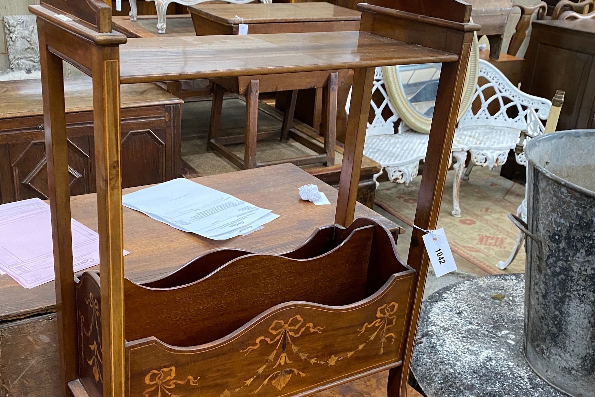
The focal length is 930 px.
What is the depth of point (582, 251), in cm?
156.9
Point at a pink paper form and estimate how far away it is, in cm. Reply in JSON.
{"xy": [26, 240], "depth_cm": 154.1}
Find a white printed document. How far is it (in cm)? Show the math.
Pixel: (199, 210)
Edge pixels: (124, 196), (274, 219)
Size in the image = √((274 − 124)² + (219 − 196)²) = 152 px
Real size ≈ 27.5 cm
Depth = focal length × real size / size in the image = 930 × 27.5 / 152 = 168.3 cm
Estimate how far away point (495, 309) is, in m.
1.997
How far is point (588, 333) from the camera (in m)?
1.628
